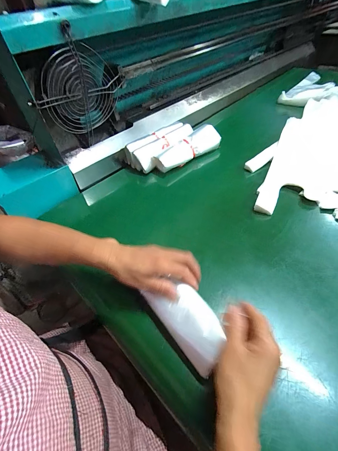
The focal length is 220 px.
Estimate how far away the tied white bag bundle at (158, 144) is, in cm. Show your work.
Endpoints: (126, 162), (193, 131)
Real size: about 21.4 cm
Size in pixels = sqrt((193 - 126)^2 + (162 - 131)^2) = 74 px
Distance = focal length * real size / size in pixels = 220 * 21.4 / 74 = 63.6 cm
